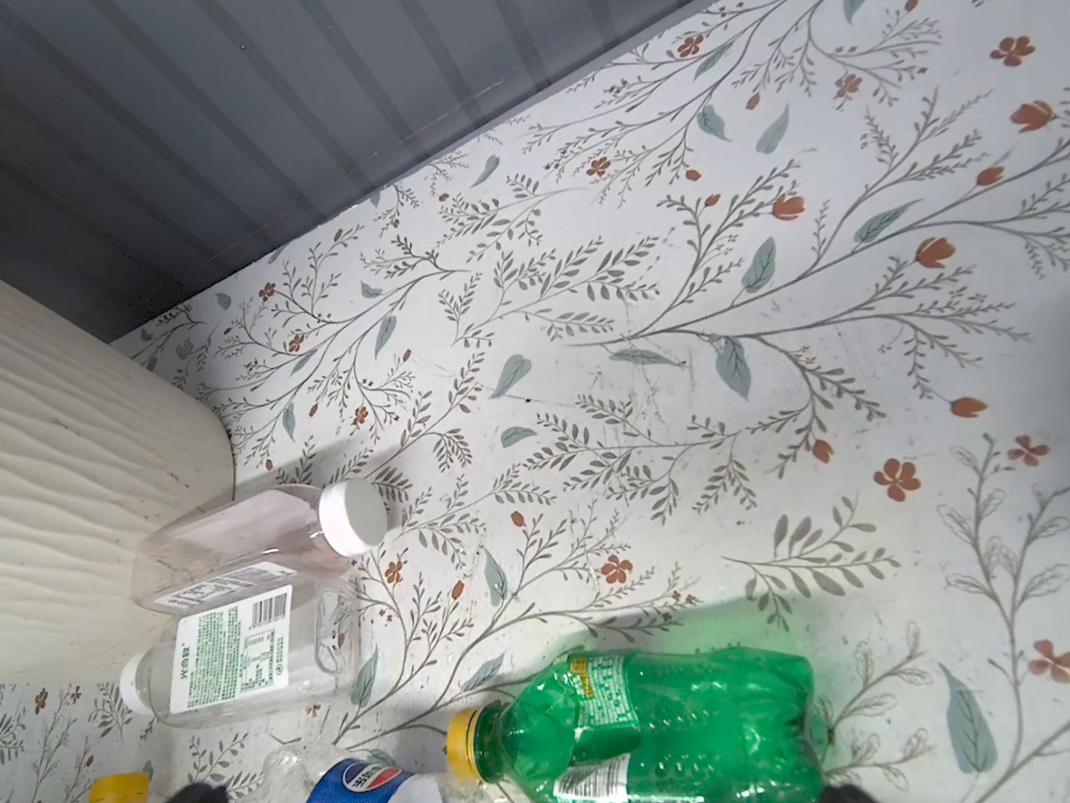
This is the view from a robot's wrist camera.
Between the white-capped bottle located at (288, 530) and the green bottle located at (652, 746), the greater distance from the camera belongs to the white-capped bottle.
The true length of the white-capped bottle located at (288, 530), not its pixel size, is 161 mm.
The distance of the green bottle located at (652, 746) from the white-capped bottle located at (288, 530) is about 222 mm.
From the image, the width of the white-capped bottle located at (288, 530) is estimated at 50 mm.
